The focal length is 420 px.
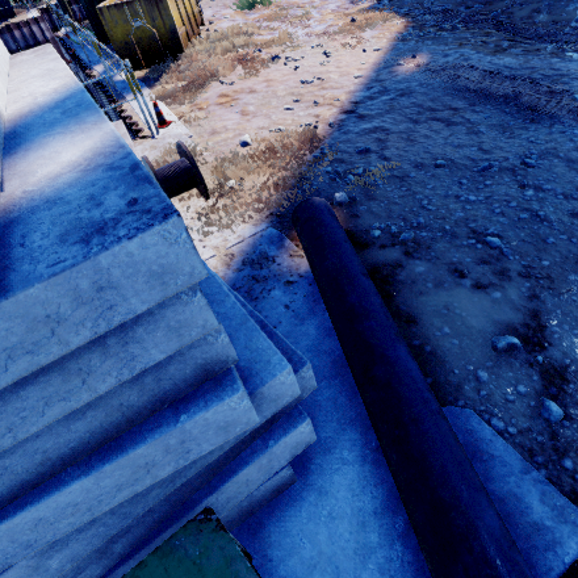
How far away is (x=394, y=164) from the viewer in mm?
5528

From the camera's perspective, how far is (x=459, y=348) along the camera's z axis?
11.5 ft

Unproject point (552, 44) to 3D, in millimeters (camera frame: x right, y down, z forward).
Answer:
(5142, -4783, 7557)

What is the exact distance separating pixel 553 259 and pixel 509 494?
87.1 inches

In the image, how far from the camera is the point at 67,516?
6.38ft

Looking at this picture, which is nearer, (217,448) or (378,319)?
(217,448)

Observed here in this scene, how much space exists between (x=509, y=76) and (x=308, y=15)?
328 inches

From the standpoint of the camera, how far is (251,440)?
2729 mm

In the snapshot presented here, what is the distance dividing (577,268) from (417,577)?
2883 millimetres

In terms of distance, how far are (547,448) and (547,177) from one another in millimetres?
3227

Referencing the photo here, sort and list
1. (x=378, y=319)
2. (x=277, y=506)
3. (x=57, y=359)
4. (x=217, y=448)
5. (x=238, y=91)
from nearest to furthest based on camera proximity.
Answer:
(x=57, y=359) → (x=217, y=448) → (x=277, y=506) → (x=378, y=319) → (x=238, y=91)

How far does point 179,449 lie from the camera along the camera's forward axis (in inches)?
79.2

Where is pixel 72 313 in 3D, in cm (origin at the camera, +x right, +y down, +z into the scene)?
(-70, 7, 141)

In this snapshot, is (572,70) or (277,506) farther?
(572,70)

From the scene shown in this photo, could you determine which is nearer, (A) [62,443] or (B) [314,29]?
(A) [62,443]

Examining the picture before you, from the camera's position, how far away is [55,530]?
1.96 meters

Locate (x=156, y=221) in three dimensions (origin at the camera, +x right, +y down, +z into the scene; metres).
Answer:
(-0.44, -0.23, 1.39)

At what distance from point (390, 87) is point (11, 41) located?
88.5 feet

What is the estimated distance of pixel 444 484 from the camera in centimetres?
247

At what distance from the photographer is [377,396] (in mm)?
2962

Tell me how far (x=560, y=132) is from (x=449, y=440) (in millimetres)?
4764

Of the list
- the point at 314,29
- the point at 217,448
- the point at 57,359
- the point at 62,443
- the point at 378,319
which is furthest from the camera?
the point at 314,29

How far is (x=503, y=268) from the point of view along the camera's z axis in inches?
154
